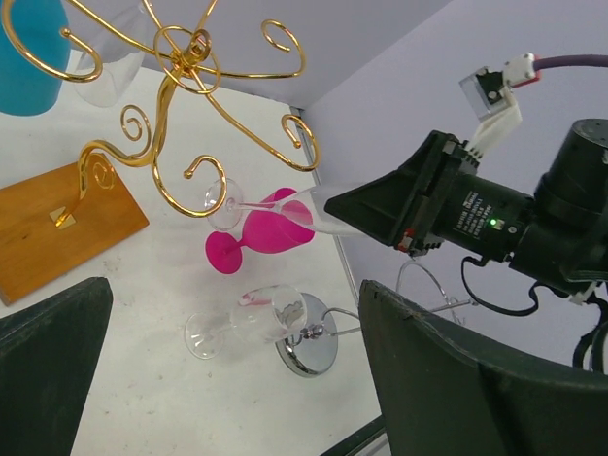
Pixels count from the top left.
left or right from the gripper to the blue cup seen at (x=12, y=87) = Left.
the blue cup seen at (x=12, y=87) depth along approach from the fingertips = 21.9 cm.
